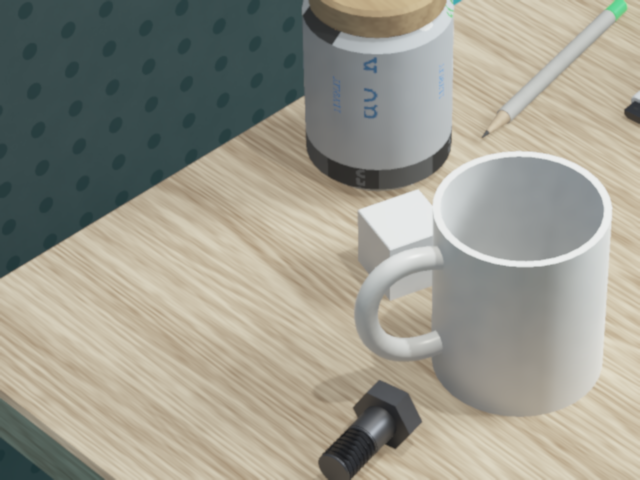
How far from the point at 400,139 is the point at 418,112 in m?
0.015

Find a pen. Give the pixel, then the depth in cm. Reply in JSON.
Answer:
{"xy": [557, 65], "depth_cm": 135.5}

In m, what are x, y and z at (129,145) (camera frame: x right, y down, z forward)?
(-0.111, -0.055, 1.650)

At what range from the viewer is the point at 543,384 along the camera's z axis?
1.173 m

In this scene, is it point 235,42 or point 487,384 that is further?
point 235,42

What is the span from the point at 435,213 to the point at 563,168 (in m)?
0.062

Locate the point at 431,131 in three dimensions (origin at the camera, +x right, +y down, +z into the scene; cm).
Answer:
(5.0, -4.9, 127.9)

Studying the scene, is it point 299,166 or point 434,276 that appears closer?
point 434,276

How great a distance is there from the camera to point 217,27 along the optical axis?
1.656 metres

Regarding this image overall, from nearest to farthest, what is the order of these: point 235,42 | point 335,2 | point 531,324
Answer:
point 531,324 → point 335,2 → point 235,42

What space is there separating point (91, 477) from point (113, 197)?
505 mm

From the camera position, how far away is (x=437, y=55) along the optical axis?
125.5 cm

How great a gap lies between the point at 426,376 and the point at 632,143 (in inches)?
7.29

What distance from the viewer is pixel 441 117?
1.281 meters

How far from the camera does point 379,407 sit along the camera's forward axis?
116.1cm

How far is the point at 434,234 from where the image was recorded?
1.158 meters

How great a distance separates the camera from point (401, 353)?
1.180m

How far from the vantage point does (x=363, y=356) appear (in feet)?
3.983
